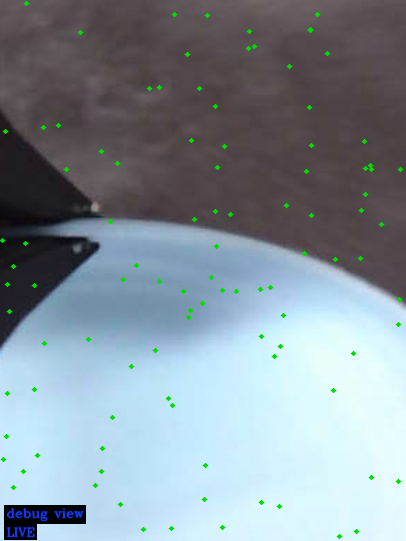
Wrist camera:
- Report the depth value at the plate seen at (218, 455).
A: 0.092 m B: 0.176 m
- B
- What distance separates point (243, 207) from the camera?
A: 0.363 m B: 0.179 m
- B
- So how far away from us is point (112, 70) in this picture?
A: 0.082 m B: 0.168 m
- B
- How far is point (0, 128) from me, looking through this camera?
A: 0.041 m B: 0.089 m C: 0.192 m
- B
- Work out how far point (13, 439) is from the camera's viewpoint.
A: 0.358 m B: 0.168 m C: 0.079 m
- B
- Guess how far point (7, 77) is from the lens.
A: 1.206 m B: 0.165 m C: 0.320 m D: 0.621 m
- B
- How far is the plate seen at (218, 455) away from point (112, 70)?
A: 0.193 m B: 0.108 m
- B
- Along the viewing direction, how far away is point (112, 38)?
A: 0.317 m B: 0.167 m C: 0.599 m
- B
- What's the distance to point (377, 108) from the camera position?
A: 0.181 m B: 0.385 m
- A
